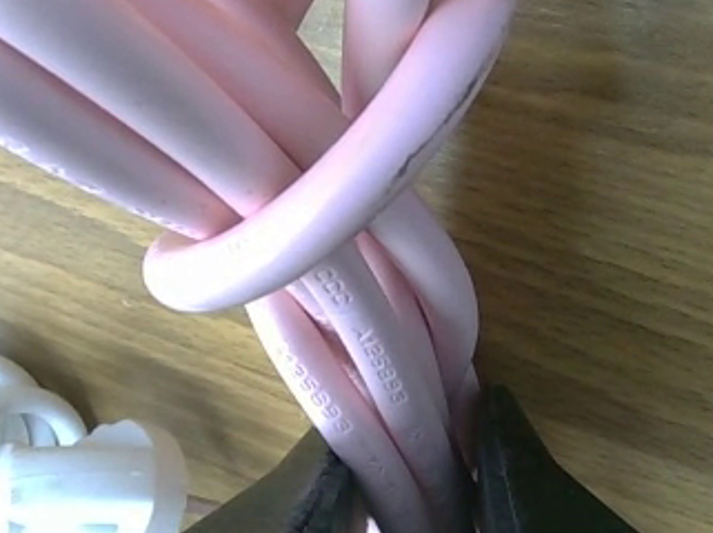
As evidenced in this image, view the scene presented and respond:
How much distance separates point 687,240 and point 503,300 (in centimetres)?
3.4

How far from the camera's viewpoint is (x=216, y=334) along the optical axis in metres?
0.187

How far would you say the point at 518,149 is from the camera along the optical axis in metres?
0.130

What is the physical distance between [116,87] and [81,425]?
15.9 centimetres

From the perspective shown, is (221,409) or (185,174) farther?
(221,409)

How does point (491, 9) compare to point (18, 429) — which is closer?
point (491, 9)

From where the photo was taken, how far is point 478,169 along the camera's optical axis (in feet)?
0.442

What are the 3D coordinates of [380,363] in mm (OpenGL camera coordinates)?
(3, -12, -109)

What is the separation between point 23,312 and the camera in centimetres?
22.0

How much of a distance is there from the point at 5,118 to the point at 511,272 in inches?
3.28

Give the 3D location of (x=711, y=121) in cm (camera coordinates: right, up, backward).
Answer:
(4.7, 1.9, -11.2)

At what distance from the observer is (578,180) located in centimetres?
12.7

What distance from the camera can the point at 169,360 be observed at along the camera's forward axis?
0.200m

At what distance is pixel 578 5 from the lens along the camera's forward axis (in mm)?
114

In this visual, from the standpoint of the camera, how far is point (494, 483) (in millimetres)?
101

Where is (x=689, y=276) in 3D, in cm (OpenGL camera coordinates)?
(4.9, -0.1, -12.5)

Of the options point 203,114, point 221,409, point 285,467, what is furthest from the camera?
point 221,409

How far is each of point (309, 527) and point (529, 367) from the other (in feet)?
0.232

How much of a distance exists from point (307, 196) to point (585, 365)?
73 mm

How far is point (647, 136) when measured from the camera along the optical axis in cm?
11.8

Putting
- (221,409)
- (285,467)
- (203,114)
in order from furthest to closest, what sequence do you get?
(221,409) > (285,467) > (203,114)

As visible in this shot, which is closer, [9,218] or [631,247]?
[631,247]

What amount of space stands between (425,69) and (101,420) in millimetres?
168
